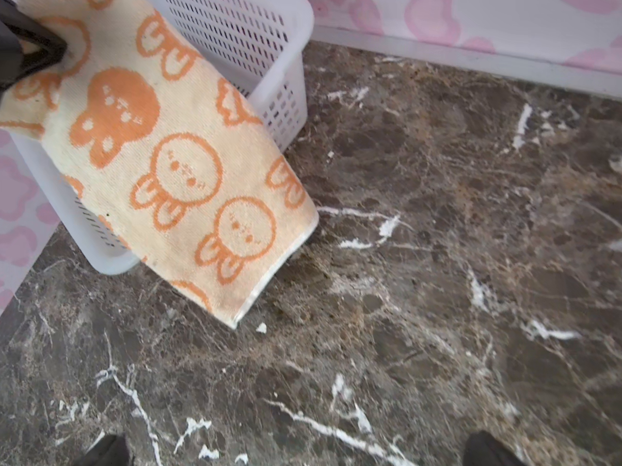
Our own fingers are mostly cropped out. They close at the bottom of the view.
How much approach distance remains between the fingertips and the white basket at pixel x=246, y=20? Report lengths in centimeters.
34.4 cm.
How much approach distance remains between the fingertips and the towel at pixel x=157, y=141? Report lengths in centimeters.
19.6 cm.
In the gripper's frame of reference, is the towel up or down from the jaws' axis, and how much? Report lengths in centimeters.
4.4 cm up.
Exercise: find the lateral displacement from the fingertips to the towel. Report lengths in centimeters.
9.5 cm left.
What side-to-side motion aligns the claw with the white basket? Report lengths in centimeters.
4.3 cm left.
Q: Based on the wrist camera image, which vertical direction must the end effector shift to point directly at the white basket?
Up.
